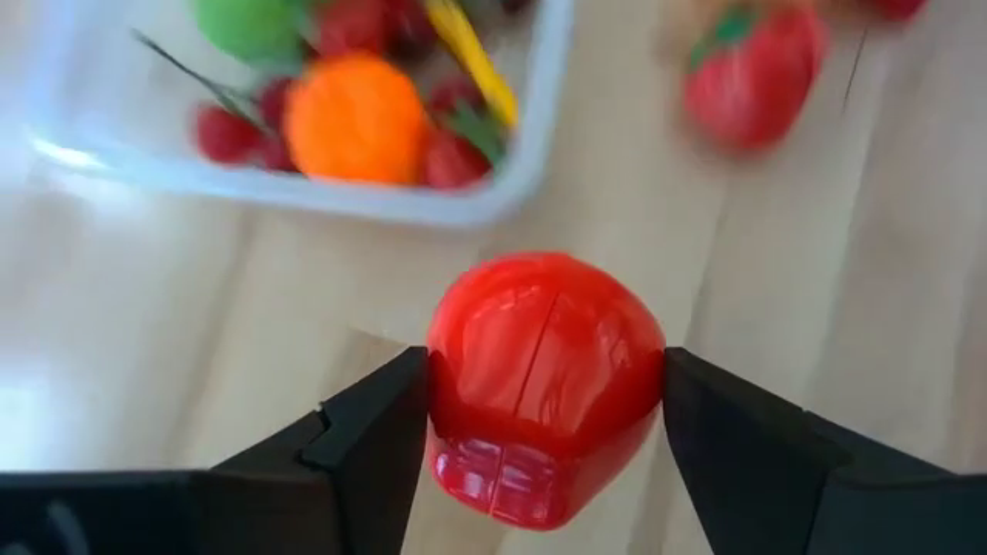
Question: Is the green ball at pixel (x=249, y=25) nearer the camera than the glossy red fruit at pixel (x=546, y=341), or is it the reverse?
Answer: glossy red fruit

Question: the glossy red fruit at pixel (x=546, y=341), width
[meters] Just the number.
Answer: 0.050

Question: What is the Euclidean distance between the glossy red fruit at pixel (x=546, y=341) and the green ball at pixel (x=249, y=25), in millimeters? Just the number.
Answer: 170

